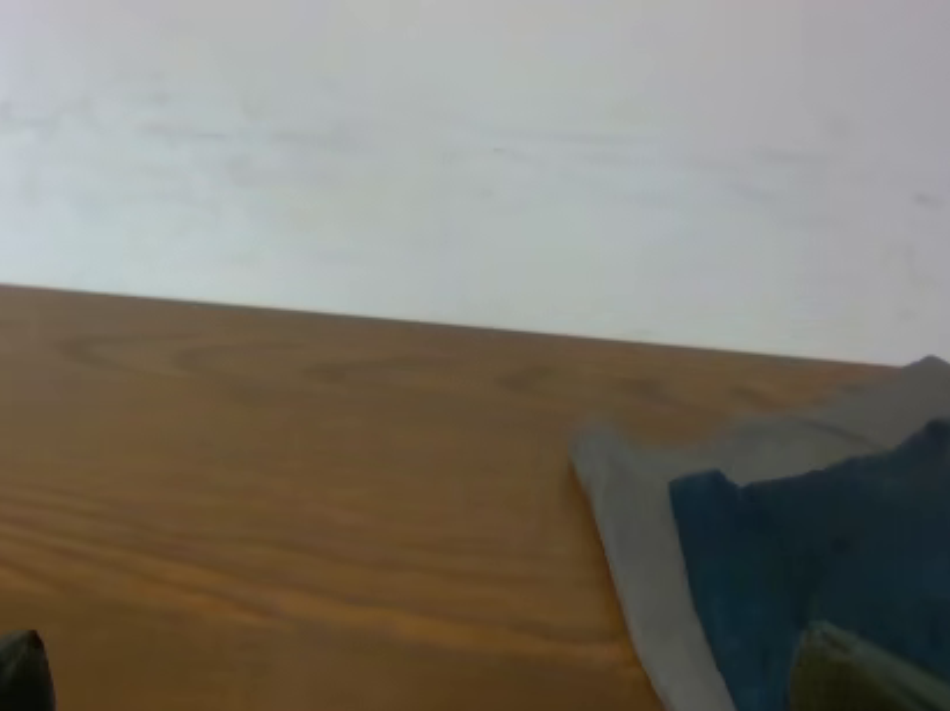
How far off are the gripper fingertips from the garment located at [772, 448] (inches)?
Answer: 16.5
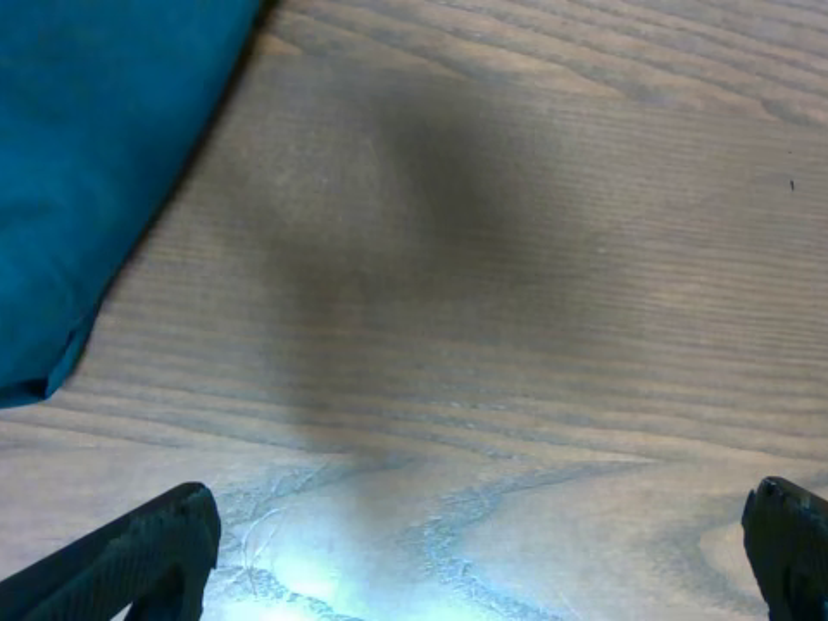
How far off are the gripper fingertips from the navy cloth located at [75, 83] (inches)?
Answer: 8.5
